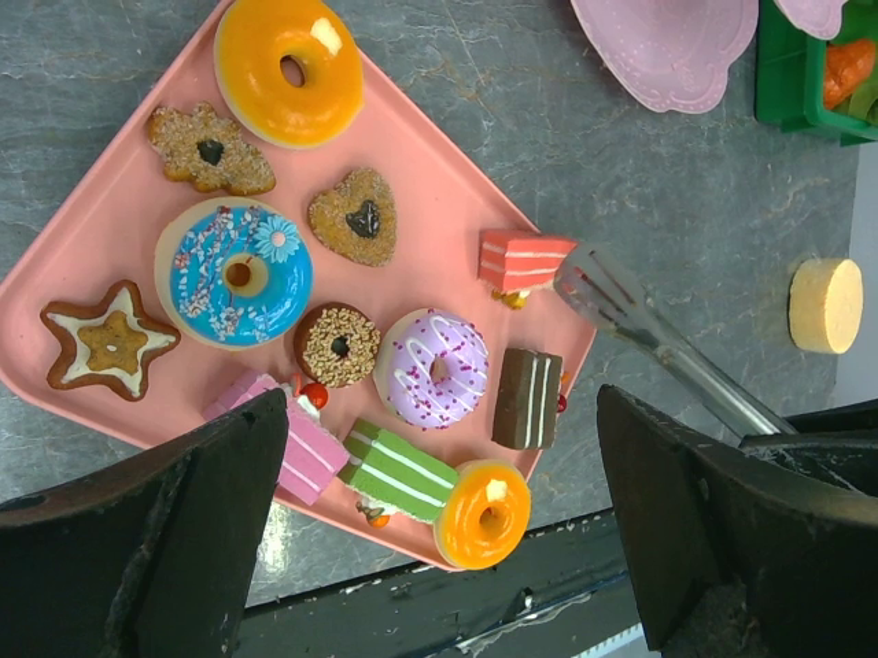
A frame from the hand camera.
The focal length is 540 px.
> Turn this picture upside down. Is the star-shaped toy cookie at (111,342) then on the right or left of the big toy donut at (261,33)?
Right.
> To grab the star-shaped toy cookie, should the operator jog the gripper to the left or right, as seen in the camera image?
Left.
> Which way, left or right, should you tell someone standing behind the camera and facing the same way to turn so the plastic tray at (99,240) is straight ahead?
Left.
